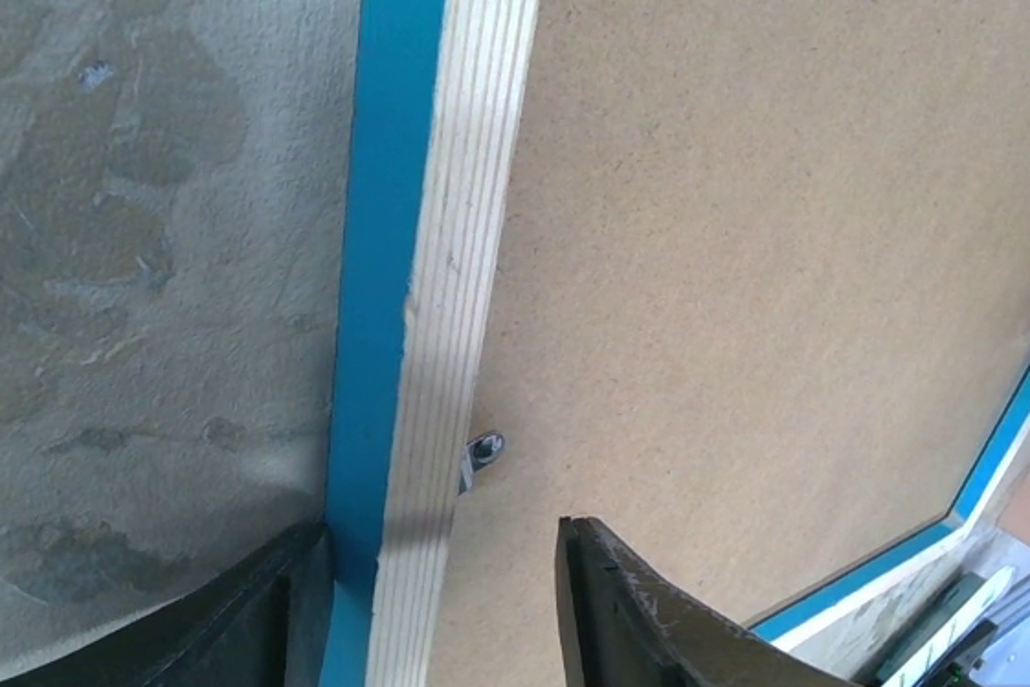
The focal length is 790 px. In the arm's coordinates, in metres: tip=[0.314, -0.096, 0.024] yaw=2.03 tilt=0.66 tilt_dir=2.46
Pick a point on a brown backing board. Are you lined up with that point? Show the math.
Brown backing board: pixel (834, 136)
Going straight down, the gripper lands at: (446, 535)
Gap right in the picture ≈ 0.111 m
Gap up in the picture ≈ 0.057 m
Picture right, in the arm's axes = (cos(yaw), sin(yaw)) = (cos(2.03), sin(2.03)) = (-0.443, 0.896)
Picture up, in the arm's axes = (-sin(yaw), cos(yaw)) = (-0.896, -0.443)
Move = gap right × picture right + gap up × picture up = 0.111 × (-0.443, 0.896) + 0.057 × (-0.896, -0.443) = (-0.100, 0.074) m
New position = tip + move = (0.314, -0.096) + (-0.100, 0.074) = (0.214, -0.022) m
Distance to move = √((-0.100)² + 0.074²) = 0.124 m
Lined up (within 0.02 m)? 0.124 ≥ 0.02, so no
